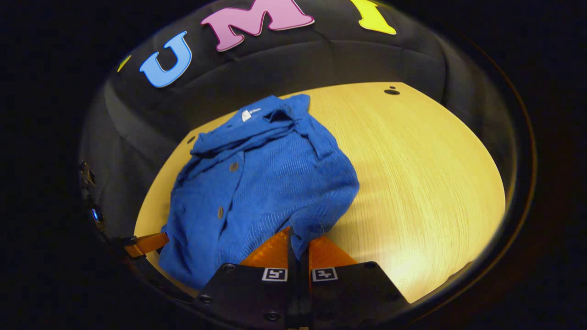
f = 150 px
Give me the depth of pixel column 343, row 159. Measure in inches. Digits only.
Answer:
7.9
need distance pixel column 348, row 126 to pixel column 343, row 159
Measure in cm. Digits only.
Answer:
13.0
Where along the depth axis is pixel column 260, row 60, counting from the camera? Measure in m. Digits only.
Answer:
0.377
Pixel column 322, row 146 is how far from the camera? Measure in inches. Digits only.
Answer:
9.4
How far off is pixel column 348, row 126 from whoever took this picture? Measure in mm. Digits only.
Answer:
286
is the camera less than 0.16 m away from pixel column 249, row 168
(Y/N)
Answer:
N
